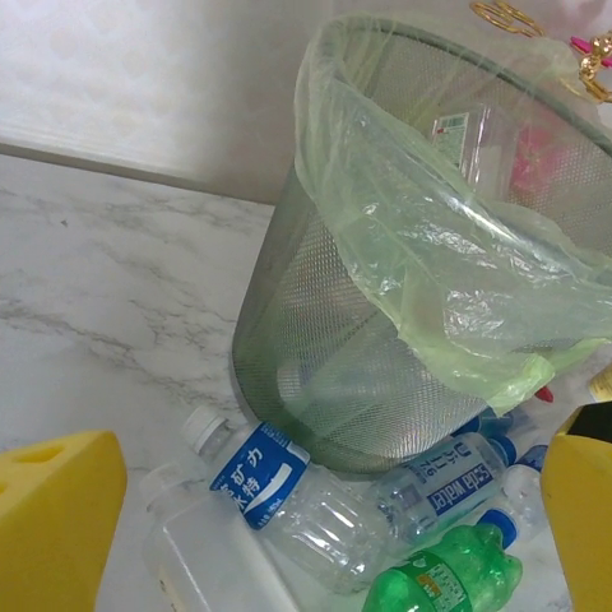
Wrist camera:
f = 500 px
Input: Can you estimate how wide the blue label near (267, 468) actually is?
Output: approx. 0.045m
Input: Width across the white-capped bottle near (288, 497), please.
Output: approx. 0.055m
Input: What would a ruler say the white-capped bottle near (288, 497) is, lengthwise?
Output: approx. 0.167m
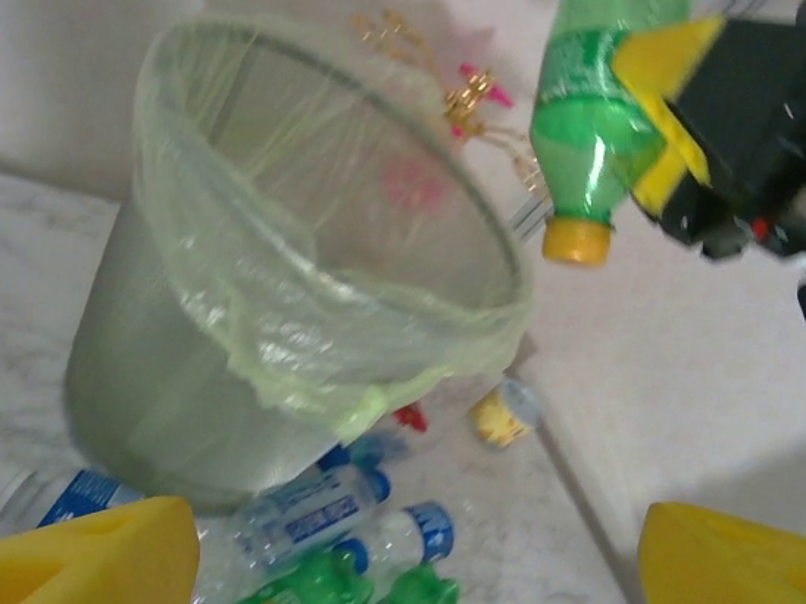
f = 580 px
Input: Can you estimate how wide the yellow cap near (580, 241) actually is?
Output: approx. 0.019m
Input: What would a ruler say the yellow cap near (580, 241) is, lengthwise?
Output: approx. 0.029m
